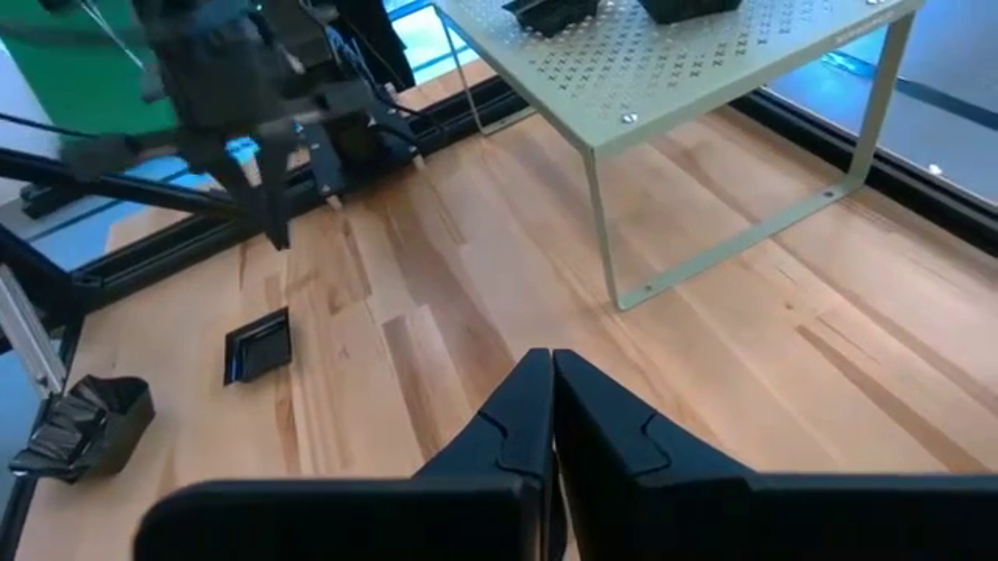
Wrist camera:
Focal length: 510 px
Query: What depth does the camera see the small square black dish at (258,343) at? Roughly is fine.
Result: 45 cm
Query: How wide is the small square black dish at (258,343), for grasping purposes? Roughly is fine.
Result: 6 cm
